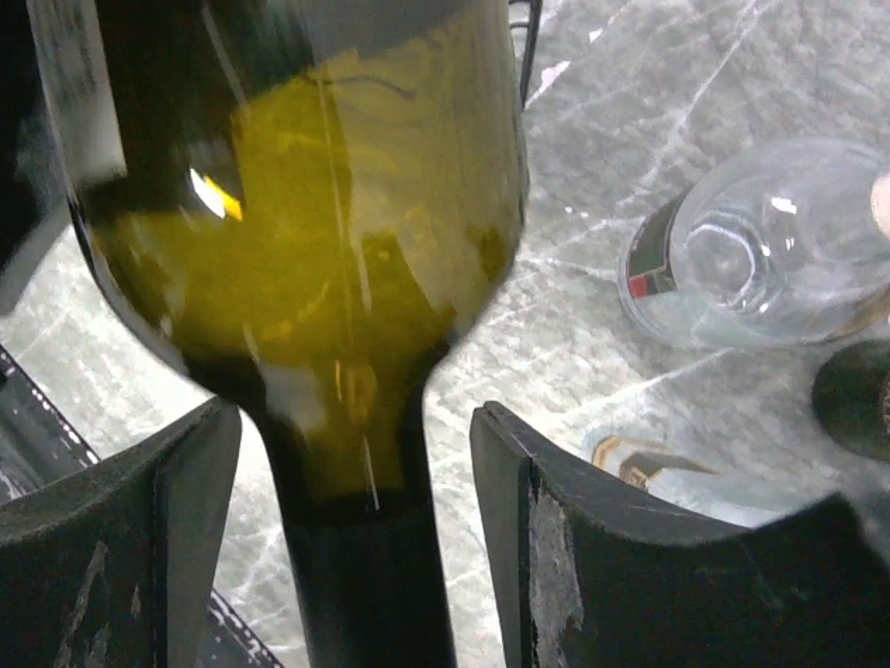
Prompt: If this photo were flipped vertically, which side would the wine bottle at (886, 397) be on, left or right?
a) left
b) right
Response: b)

Prompt: Turned upside down, would this picture show the wine bottle at (886, 397) on the gripper's left?
a) no
b) yes
Response: b)

